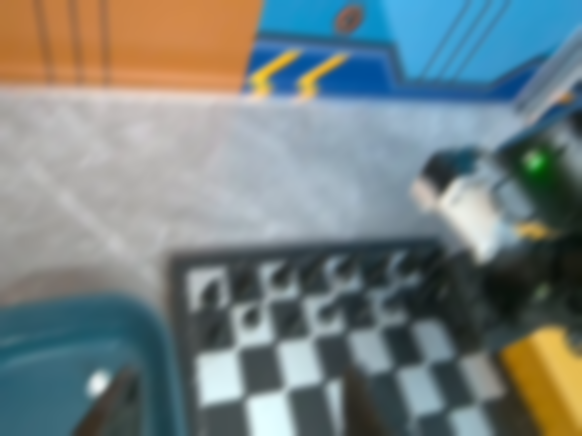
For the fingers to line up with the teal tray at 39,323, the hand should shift 149 millimetres left.
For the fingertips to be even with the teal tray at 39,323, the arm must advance 148 millimetres.
